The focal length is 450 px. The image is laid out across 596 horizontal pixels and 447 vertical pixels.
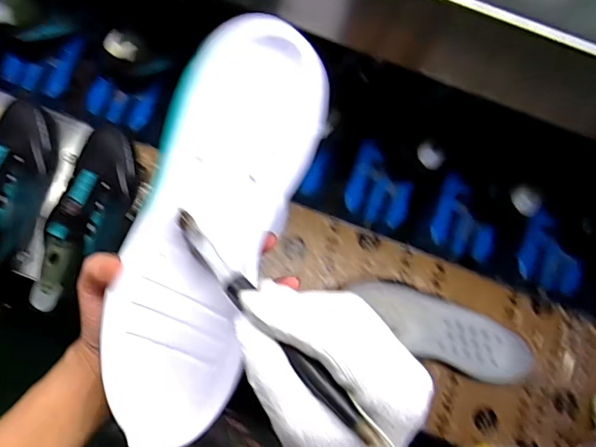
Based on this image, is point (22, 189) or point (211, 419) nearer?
point (211, 419)

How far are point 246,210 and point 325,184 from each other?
1.398 ft

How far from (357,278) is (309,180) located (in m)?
0.163

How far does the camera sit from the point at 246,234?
0.291 metres

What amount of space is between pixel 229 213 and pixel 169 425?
14.6cm

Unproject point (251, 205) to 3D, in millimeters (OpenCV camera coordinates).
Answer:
(-32, -12, 289)

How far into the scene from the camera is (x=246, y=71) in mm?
267

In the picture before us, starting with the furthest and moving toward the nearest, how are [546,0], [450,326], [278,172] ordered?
[450,326], [546,0], [278,172]

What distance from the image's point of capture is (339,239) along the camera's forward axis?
0.667 m

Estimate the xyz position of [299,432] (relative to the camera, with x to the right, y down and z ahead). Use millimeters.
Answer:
(-1, 107, 230)

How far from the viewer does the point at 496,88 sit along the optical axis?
2.188ft

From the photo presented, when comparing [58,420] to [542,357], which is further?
[542,357]

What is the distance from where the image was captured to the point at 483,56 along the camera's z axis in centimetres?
65.0

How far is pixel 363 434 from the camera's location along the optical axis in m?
0.225

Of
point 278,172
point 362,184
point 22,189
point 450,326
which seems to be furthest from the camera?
point 362,184

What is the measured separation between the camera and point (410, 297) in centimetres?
64.8

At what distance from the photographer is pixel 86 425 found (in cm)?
30.0

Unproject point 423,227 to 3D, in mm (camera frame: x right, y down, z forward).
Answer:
(188, 7, 754)

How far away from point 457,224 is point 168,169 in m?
0.573

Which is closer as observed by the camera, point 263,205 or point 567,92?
point 263,205

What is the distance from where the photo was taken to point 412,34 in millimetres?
667

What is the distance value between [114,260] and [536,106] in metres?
0.624

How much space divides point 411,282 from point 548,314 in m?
0.190
